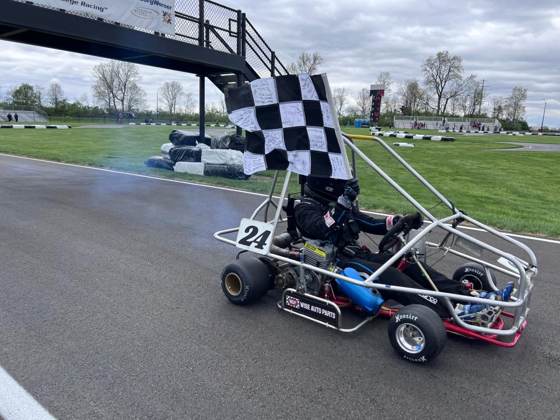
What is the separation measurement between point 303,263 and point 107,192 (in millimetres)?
6686

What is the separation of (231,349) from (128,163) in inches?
496

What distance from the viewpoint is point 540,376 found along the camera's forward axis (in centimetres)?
279

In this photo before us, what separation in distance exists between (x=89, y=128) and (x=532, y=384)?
42518mm

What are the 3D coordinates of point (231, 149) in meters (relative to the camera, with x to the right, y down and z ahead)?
(-1.42, -1.76, 11.95)

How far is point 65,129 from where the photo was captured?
35.4 meters

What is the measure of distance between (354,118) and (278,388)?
70.1 meters

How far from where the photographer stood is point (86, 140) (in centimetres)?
2438

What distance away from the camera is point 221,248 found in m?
5.31

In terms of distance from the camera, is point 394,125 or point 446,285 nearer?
point 446,285

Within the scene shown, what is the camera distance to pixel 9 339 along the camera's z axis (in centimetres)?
304

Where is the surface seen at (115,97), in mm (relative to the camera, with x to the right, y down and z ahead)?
(-29026, -19882, 72375)

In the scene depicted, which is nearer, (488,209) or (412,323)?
(412,323)

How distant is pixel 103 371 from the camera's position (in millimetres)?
2705

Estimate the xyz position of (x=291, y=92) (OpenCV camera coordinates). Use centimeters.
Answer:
(10, -96, 334)

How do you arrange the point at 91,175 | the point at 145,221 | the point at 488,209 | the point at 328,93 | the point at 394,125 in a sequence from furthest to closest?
1. the point at 394,125
2. the point at 91,175
3. the point at 488,209
4. the point at 145,221
5. the point at 328,93

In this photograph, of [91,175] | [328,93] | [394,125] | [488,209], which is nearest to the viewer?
[328,93]

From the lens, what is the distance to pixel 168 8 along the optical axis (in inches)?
405

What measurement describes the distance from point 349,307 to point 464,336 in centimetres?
94

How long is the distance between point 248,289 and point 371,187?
757cm

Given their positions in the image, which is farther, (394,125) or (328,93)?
(394,125)

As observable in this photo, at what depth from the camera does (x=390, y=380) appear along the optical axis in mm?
2723

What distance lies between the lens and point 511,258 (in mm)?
3021
